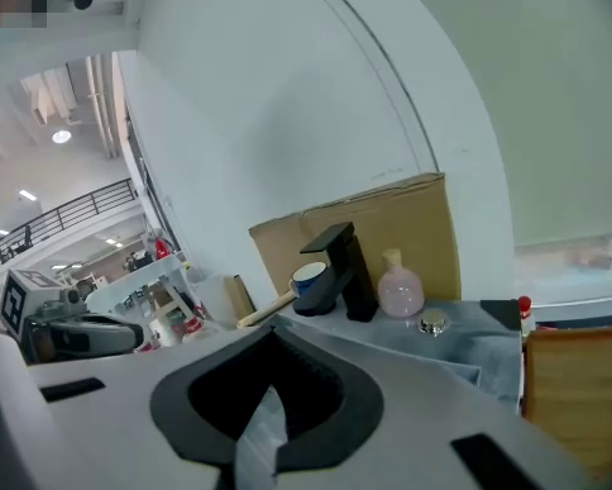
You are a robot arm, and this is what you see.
Along the camera's viewing axis, the spot at (181, 233) is 67.3 inches out.
From the viewpoint of this photo, the bottle seen at (401, 288) is 12.1 inches away.
The distance from the camera to the faucet seen at (347, 270) comes out to 11.5 inches.
